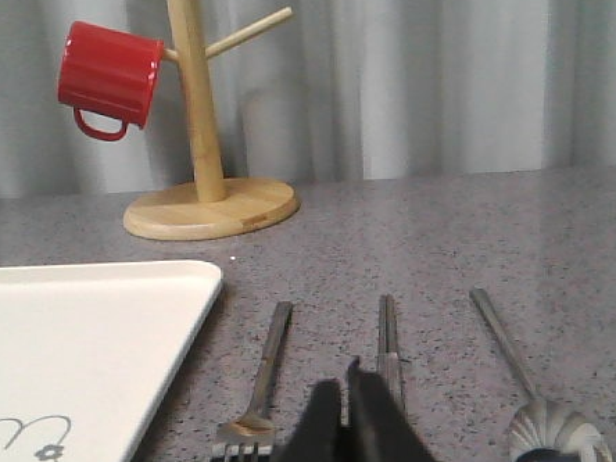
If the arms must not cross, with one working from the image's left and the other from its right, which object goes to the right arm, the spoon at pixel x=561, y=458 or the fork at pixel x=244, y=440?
The spoon.
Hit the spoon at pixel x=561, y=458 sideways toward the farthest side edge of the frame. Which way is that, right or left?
Left.
